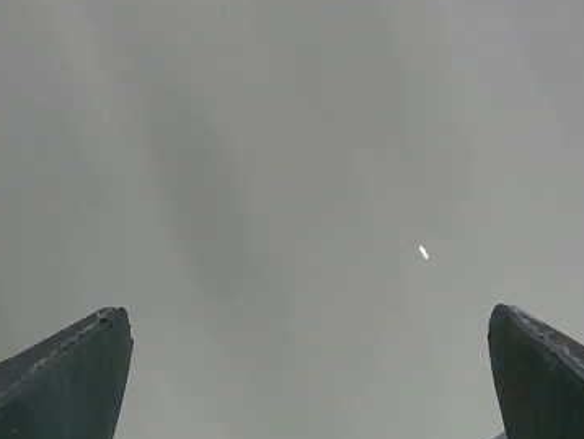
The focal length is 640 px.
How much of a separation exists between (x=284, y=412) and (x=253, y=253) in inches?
3.27

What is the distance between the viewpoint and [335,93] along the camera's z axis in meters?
0.342

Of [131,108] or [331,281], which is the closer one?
[131,108]

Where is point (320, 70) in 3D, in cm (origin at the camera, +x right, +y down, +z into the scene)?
(1.5, -7.8, 34.0)

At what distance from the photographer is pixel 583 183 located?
0.393 meters

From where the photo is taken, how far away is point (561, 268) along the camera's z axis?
38.5 cm

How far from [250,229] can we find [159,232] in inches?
1.79

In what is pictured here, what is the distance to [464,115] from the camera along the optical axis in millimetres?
367

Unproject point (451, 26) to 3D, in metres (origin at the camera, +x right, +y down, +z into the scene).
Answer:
(0.092, -0.110, 0.367)

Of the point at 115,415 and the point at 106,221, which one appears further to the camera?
the point at 106,221

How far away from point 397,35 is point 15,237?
224 mm

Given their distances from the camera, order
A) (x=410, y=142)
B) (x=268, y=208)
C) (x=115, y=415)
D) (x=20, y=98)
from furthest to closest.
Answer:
(x=410, y=142) > (x=268, y=208) > (x=20, y=98) > (x=115, y=415)

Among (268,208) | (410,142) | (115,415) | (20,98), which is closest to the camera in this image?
(115,415)

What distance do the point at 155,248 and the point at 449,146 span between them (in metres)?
0.174

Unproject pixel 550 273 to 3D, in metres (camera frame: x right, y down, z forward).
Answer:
(0.157, 0.033, 0.382)

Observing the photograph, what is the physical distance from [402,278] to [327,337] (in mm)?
54

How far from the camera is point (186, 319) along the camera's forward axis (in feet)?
1.019

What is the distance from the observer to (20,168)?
29.0 cm

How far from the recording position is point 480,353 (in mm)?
364

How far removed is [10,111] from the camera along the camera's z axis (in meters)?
0.290

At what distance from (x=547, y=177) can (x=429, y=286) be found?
0.343 ft

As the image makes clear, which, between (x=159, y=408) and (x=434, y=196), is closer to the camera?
(x=159, y=408)

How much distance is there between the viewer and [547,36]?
0.389 meters
